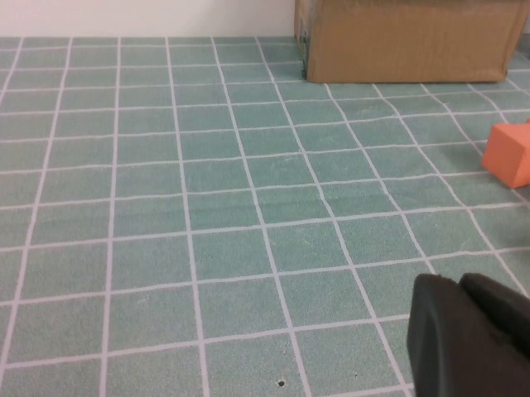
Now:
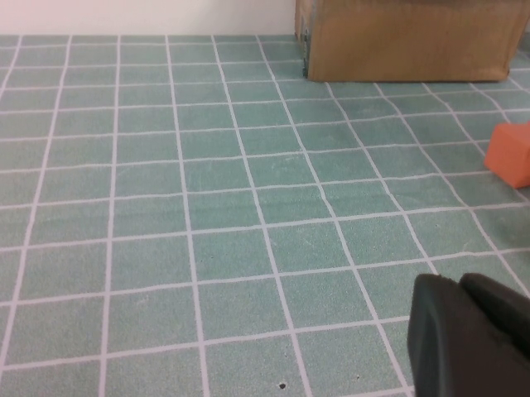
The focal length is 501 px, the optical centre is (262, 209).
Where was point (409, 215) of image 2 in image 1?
[407, 215]
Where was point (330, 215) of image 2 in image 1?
[328, 215]
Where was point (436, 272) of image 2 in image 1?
[435, 272]
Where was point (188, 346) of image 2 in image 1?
[188, 345]
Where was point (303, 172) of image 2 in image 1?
[302, 172]
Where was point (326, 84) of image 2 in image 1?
[325, 85]
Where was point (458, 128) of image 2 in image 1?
[456, 129]
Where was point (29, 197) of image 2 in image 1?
[30, 197]
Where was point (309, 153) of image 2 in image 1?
[308, 154]
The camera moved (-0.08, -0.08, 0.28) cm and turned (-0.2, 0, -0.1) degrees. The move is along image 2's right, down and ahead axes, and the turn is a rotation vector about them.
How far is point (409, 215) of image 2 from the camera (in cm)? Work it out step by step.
Same point in image 1: (407, 215)
Lens distortion: small
With the camera's turn undone = (407, 215) rotated by (0.2, 0, 0.1) degrees = (407, 214)
Parallax in x = 407 - 409 = -2 px, too small to triangulate
Depth ≈ 34.6 cm
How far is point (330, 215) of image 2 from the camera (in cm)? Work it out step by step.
Same point in image 1: (328, 215)
Lens distortion: small
With the camera's turn undone = (328, 215) rotated by (0.2, 0, 0.1) degrees = (328, 213)
Parallax in x = 328 - 330 = -2 px, too small to triangulate
Depth ≈ 34.1 cm
